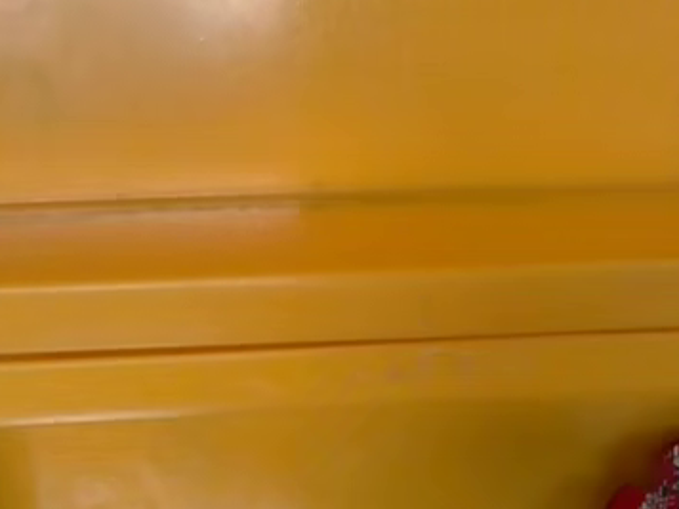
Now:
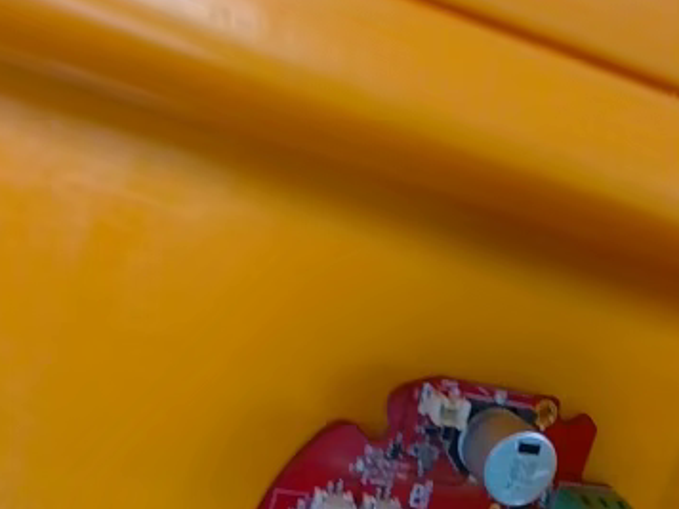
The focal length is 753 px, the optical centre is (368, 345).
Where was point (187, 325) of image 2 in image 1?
[506, 449]
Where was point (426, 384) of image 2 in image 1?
[675, 446]
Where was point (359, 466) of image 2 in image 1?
[644, 506]
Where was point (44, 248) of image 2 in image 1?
[408, 432]
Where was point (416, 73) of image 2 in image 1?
[677, 367]
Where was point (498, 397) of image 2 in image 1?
out of view
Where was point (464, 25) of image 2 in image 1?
out of view
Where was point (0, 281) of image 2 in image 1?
[387, 458]
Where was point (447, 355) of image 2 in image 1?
out of view
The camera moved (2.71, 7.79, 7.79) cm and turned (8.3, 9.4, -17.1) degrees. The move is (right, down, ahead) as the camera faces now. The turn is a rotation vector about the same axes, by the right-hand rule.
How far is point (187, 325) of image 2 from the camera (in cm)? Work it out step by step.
Match in image 1: (506, 449)
Lens distortion: small
Corrected for the turn = (506, 449) rotated by (-8.3, -9.4, 17.1) degrees = (331, 579)
Disparity in y = 579 - 325 = 254 px
Pixels from centre = 579 - 345 = 234 px
Depth = (focal length * move down - pixels from centre * move ahead) / disparity = (753 * 7.79 - 234 * 7.79) / 254 = (5865.87 - 1822.86) / 254 = 4043.01 / 254 = 15.9 cm
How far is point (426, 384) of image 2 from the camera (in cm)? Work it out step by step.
Match in image 1: (675, 446)
Lens distortion: small
Corrected for the turn = (675, 446) rotated by (-8.3, -9.4, 17.1) degrees = (491, 619)
Disparity in y = 619 - 384 = 235 px
Pixels from centre = 619 - 345 = 274 px
Depth = (focal length * move down - pixels from centre * move ahead) / disparity = (753 * 7.79 - 274 * 7.79) / 235 = (5865.87 - 2134.46) / 235 = 3731.41 / 235 = 15.9 cm
